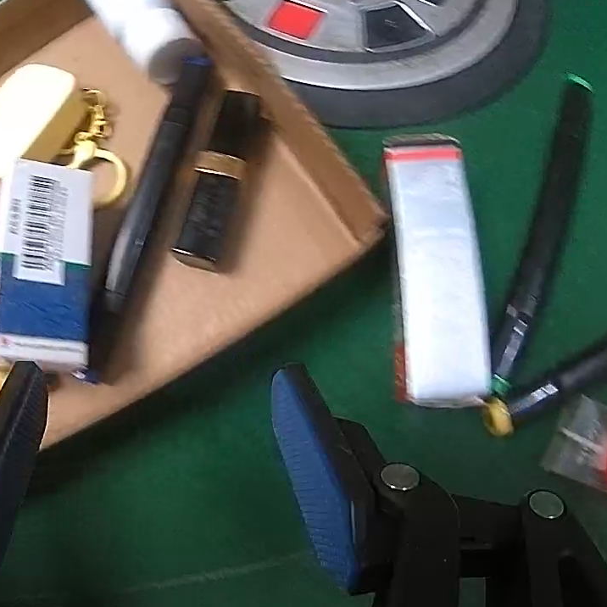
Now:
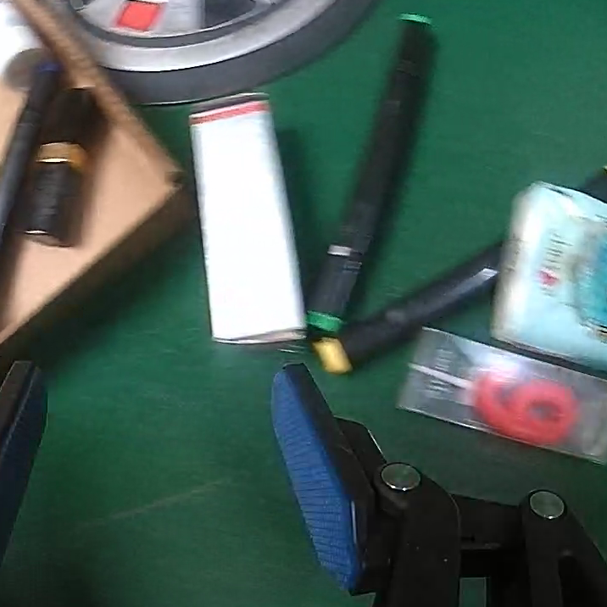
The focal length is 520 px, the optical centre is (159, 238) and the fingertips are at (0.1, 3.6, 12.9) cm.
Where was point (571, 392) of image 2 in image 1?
out of view
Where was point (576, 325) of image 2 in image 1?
out of view
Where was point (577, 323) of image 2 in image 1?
out of view
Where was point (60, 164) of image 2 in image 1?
[225, 179]
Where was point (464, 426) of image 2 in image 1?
[591, 488]
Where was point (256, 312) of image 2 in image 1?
[452, 374]
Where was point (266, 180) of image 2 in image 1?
[461, 232]
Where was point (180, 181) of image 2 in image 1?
[386, 224]
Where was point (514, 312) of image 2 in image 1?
out of view
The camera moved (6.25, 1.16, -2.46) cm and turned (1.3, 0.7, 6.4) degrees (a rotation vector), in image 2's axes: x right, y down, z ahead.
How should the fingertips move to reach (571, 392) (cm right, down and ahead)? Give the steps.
In image 1: out of view, so can't triangulate
Depth ~ 13.3 cm
Right of the camera ~ 14.4 cm
Down from the camera ~ 5.4 cm
From the fingertips = (right, down, depth) - fingertips = (14.4, 5.4, 13.3) - (0.1, 3.6, 12.9) = (14.3, 1.8, 0.4) cm
If I closed now, would that point be between the fingertips? no
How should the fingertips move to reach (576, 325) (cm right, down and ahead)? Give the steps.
In image 1: out of view, so can't triangulate
Depth ~ 13.2 cm
Right of the camera ~ 14.1 cm
Down from the camera ~ 2.9 cm
From the fingertips = (right, down, depth) - fingertips = (14.1, 2.9, 13.2) - (0.1, 3.6, 12.9) = (14.0, -0.7, 0.3) cm
If I closed now, would that point be between the fingertips? no
